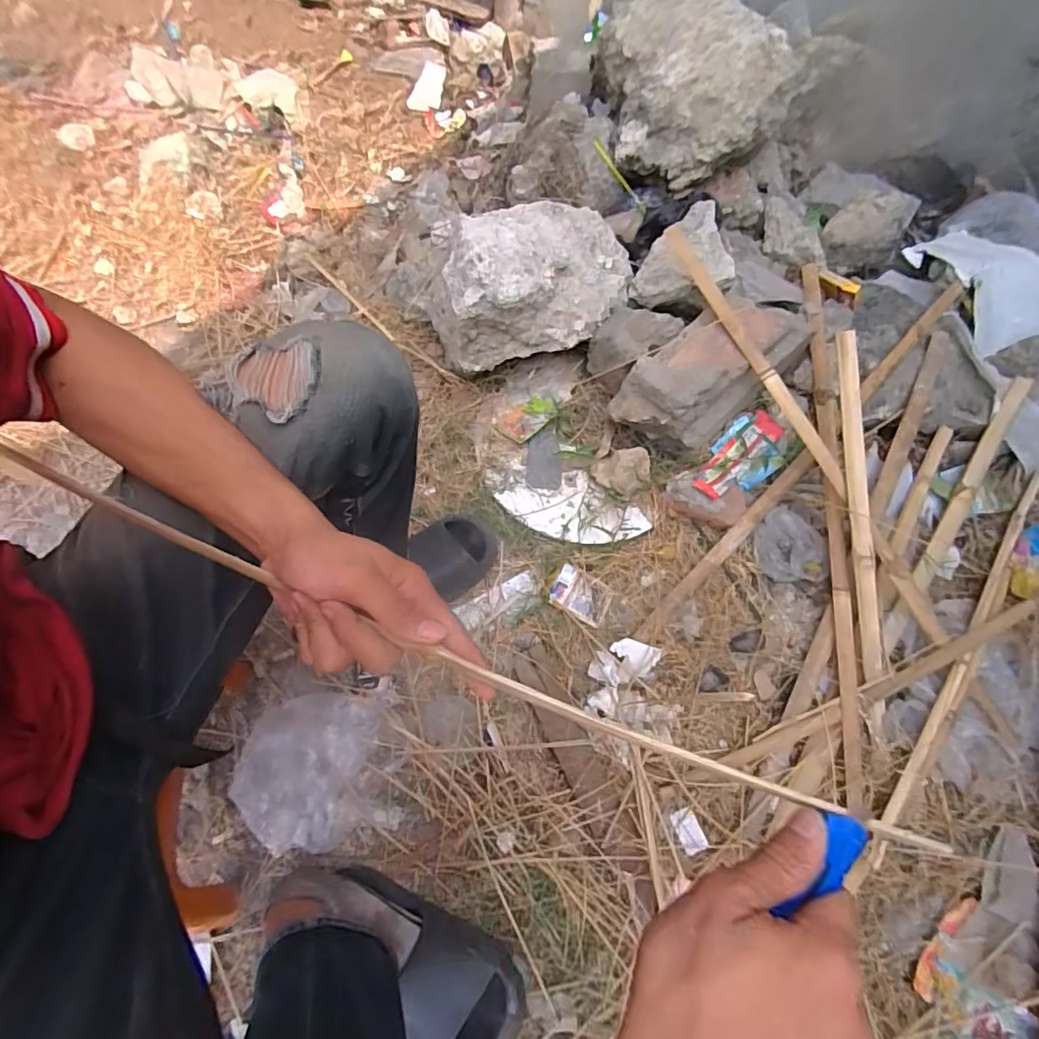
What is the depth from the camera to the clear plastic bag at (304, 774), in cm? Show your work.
Opposite edges: (236, 809), (400, 809)
Physical size across the view: about 22.1 cm
Apparent size = 400 - 236 = 164 px
Focal length: about 520 px
Distance from the camera = focal length * physical size / apparent size = 520 * 22.1 / 164 = 70.1 cm
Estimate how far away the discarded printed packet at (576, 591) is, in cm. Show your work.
Opposite edges: (553, 581), (607, 612)
Physical size across the view: about 10.0 cm
Apparent size = sqrt((607 - 553)^2 + (612 - 581)^2) = 62 px
Distance from the camera = focal length * physical size / apparent size = 520 * 10.0 / 62 = 83.9 cm
